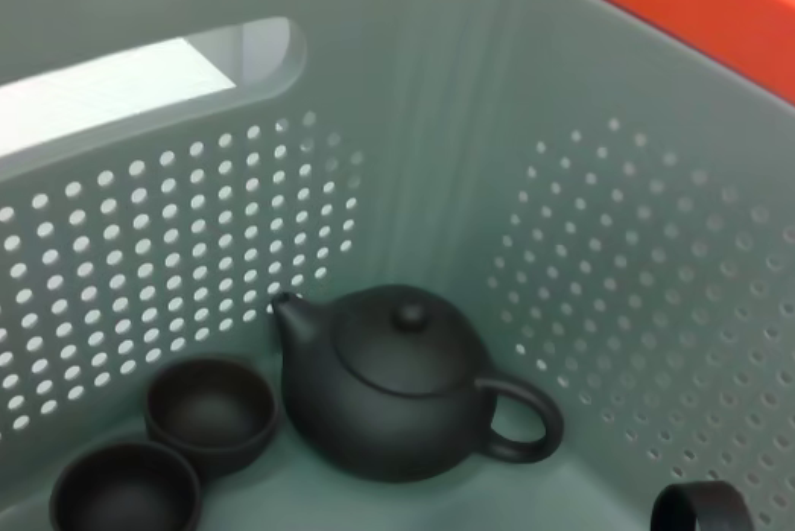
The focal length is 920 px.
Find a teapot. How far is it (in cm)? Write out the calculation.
Position in the image: (392, 387)
Edges: (281, 391), (510, 376)
Apparent span = √((510 − 281)² + (391 − 376)²) = 229 px
Physical span ≈ 8.7 cm
Depth = focal length × physical span ÷ apparent span = 920 × 8.7 ÷ 229 = 35.0 cm
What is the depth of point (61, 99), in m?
0.459
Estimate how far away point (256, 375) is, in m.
0.351
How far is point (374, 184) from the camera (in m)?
0.344
